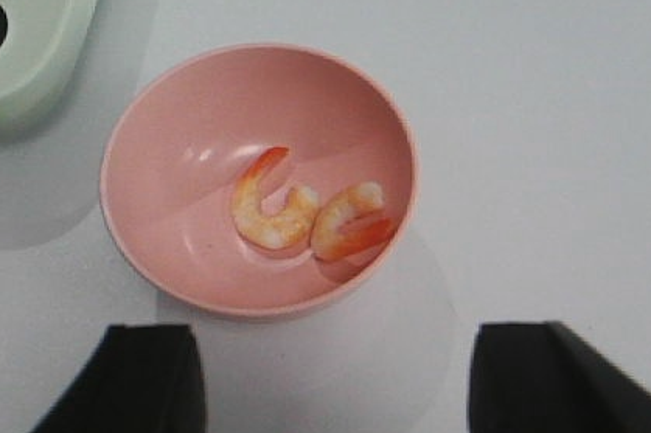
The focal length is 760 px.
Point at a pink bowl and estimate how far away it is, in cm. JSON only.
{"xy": [184, 142], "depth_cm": 36.6}
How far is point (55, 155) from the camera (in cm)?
40.0
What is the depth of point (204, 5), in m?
0.46
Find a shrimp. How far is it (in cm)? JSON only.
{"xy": [331, 242], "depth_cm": 35.5}
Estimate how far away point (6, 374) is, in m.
0.34
